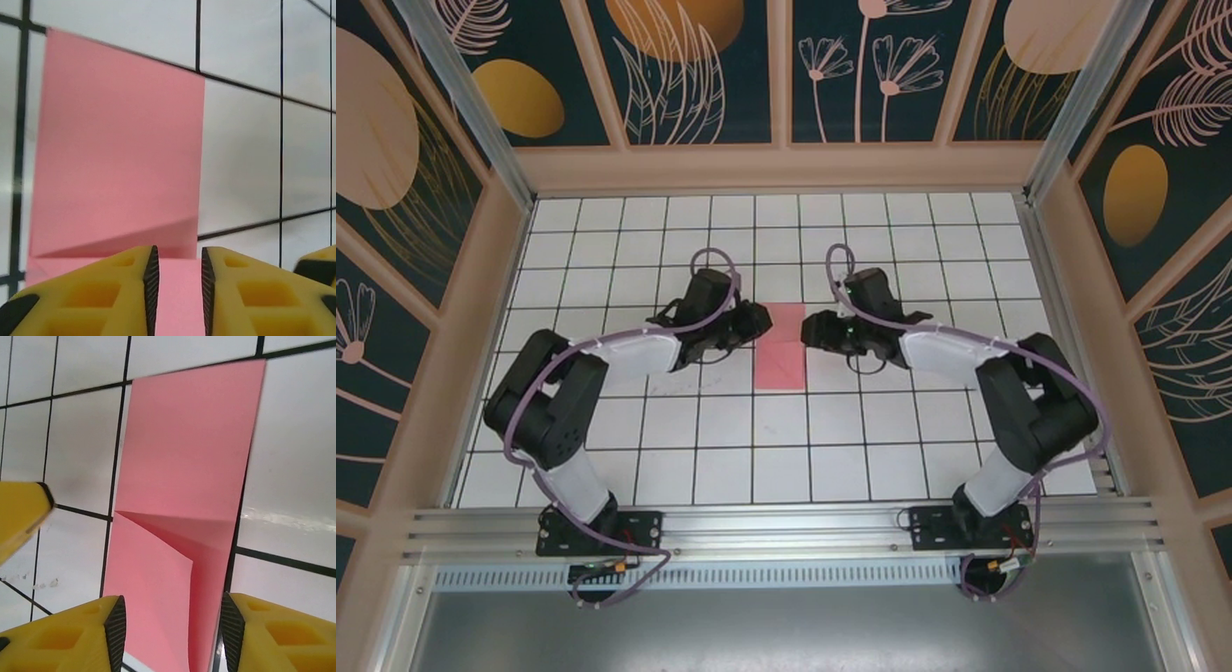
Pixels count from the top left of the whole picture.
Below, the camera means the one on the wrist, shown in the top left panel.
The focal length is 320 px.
Tell me if the tool tip is pointed at the paper seen at (x=121, y=158) with no more than 2 in of miss. Yes or no?

yes

tcp to the paper seen at (x=121, y=158) along the approach axis, how far

2.7 in

